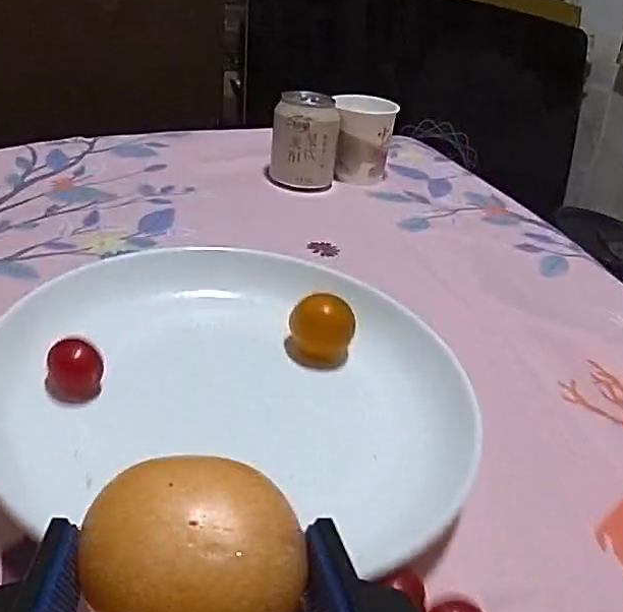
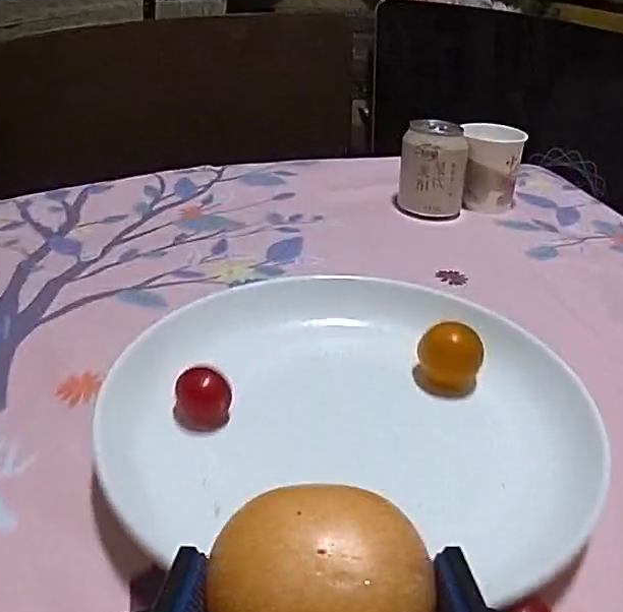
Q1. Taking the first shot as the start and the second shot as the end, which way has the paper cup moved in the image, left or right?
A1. right

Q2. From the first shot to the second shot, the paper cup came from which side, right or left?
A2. left

